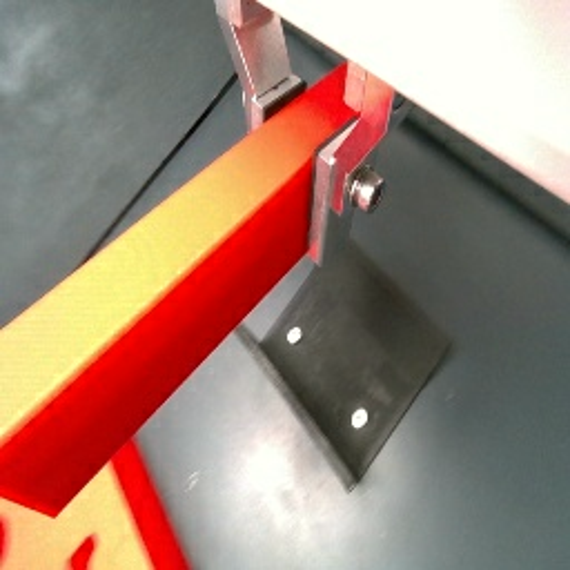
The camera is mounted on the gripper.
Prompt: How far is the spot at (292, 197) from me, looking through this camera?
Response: 5.1 in

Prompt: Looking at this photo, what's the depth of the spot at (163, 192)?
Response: 15.9 in

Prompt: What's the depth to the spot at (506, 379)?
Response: 10.5 in

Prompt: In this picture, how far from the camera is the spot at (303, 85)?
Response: 5.9 in

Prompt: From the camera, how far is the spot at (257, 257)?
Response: 5.1 in

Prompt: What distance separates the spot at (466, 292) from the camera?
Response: 11.5 in

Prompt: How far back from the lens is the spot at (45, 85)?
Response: 13.9 in

